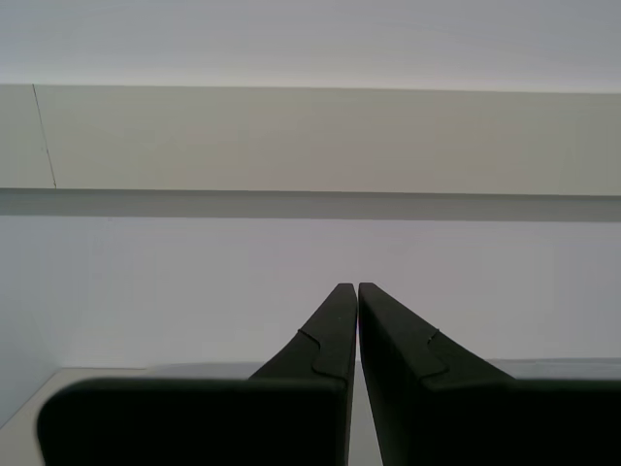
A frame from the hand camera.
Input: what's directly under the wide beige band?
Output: a grey strip
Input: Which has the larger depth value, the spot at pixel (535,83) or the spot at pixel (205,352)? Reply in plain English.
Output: The spot at pixel (205,352) sits farther back.
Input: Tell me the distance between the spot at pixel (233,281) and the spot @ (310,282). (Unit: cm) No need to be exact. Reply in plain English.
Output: Looks like 11 cm.
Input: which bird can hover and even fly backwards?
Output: a hummingbird
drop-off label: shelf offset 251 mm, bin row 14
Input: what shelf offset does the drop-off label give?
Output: The label gives a shelf offset of 251 mm.
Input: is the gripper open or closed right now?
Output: It looks closed, with the two finger tips nearly touching.
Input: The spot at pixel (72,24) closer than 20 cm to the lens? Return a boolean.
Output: False
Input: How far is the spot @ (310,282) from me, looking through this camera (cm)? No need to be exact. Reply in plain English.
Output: Approximately 55 cm.
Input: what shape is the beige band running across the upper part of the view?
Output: It's a long, flat horizontal rectangle.
